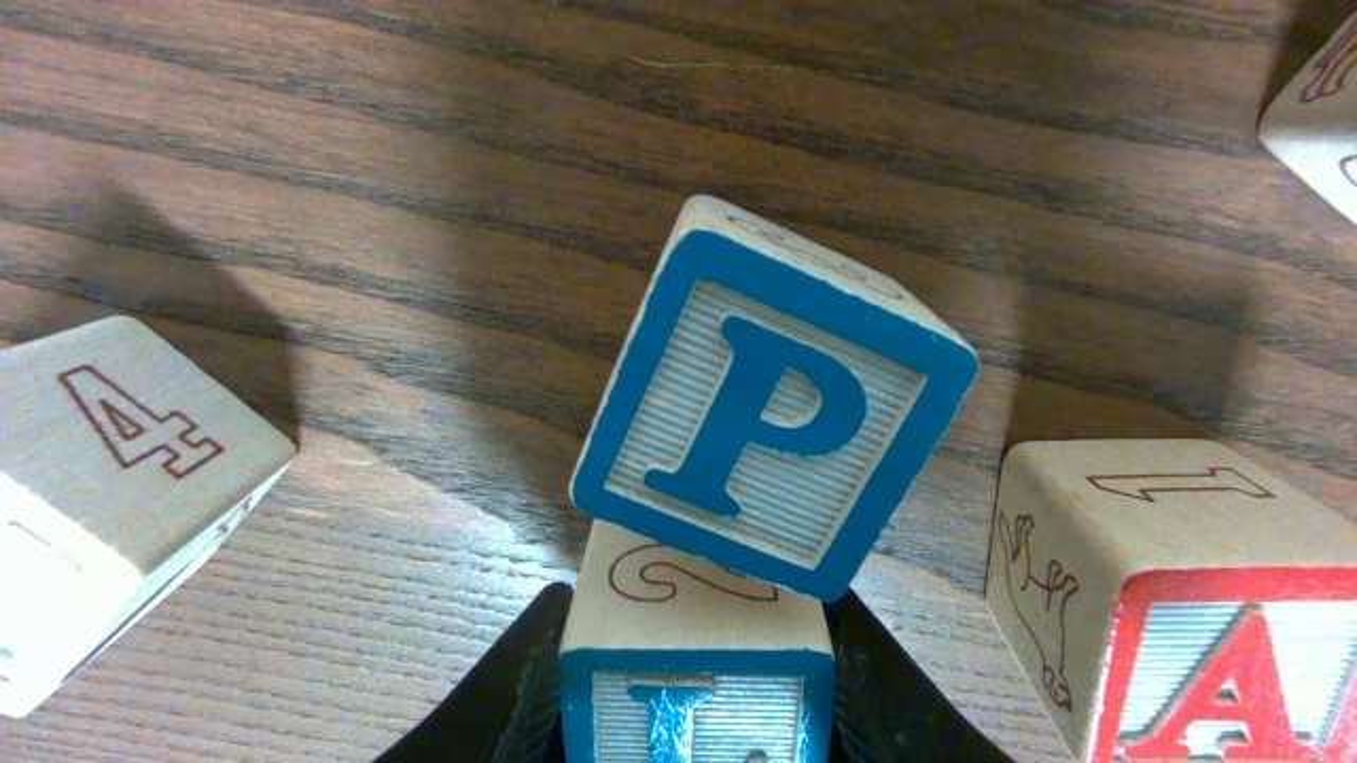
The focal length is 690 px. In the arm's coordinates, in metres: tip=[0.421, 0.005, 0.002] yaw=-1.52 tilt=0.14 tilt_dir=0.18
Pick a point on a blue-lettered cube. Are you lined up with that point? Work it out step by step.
Blue-lettered cube: at (694, 647)
Going straight down, the gripper lands at: (676, 625)
Gap right in the image ≈ 0.002 m
Gap up in the image ≈ 0.014 m, ignoring height (the point only appears below the landing spot because of the viewpoint)
Image right, in the arm's axes = (cos(yaw), sin(yaw)) = (cos(-1.52), sin(-1.52)) = (0.051, -0.999)
Image up, in the arm's axes = (-sin(yaw), cos(yaw)) = (0.999, 0.051)
Move = gap right × image right + gap up × image up = 0.002 × (0.051, -0.999) + 0.014 × (0.999, 0.051) = (0.014, -0.001) m
Target = tip + move = (0.421, 0.005) + (0.014, -0.001) = (0.435, 0.004) m
Length of the move = √(0.014² + (-0.001)²) = 0.014 m
Lined up (within 0.02 m)? 0.014 < 0.02, so yes
